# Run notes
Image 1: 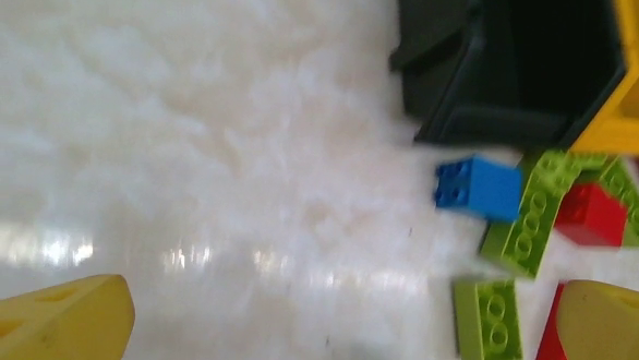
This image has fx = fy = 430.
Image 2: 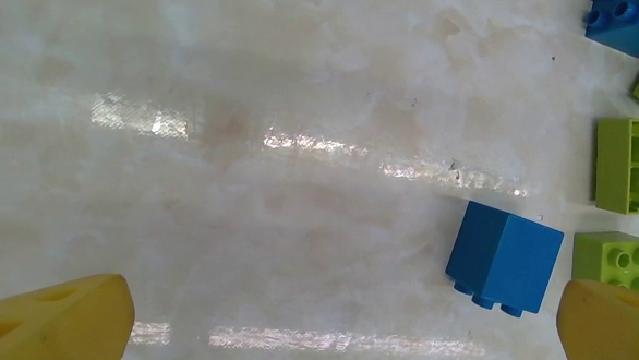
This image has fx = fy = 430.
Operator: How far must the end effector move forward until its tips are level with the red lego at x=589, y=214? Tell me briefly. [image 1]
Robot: Estimated 16.9 centimeters.
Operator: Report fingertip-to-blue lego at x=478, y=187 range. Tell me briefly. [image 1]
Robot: 17.6 centimeters in a straight line.
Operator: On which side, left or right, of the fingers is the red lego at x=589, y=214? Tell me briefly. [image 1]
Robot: Right.
